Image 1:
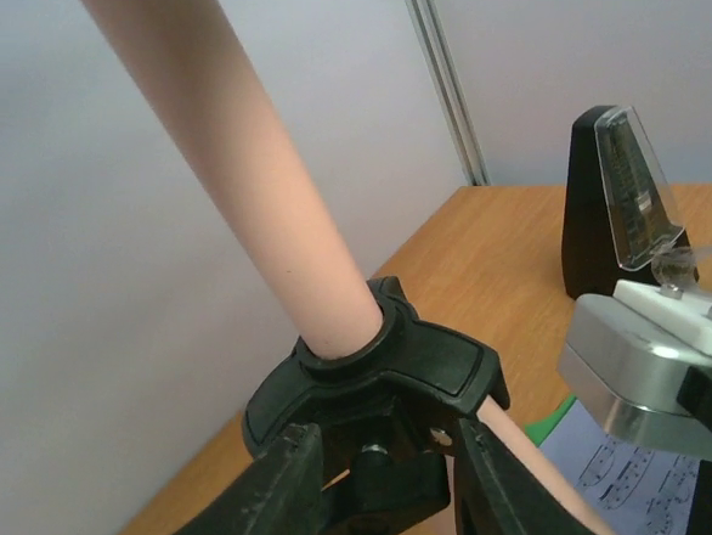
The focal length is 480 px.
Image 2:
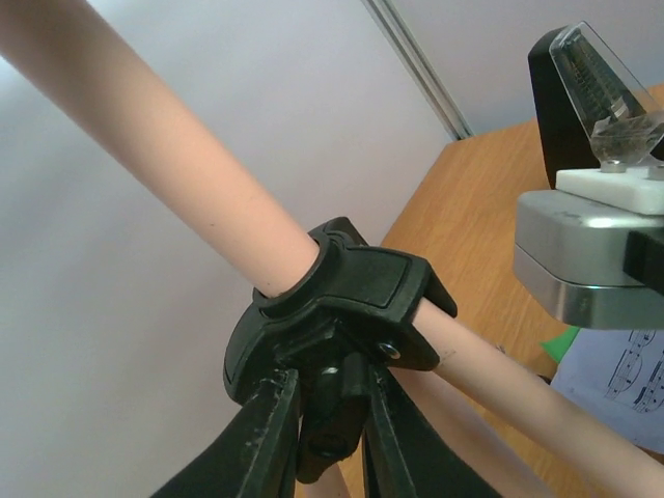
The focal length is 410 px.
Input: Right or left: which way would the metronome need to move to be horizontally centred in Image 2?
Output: Left.
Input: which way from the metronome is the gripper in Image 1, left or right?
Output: Left.
